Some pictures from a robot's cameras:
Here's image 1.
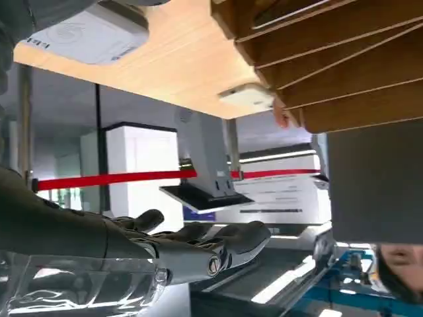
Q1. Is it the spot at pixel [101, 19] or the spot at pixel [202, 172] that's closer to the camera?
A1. spot at pixel [101, 19]

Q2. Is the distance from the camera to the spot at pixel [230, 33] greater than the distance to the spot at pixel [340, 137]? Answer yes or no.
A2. No

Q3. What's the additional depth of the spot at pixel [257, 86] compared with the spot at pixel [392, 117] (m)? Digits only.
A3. 0.313

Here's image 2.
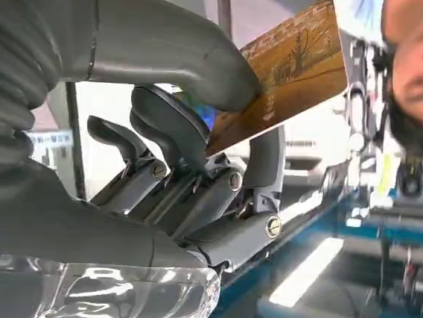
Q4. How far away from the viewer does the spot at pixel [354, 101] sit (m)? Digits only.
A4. 1.554

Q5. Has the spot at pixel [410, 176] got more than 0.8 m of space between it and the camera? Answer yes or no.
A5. Yes

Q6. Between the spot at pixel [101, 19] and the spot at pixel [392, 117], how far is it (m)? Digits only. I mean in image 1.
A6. 0.244

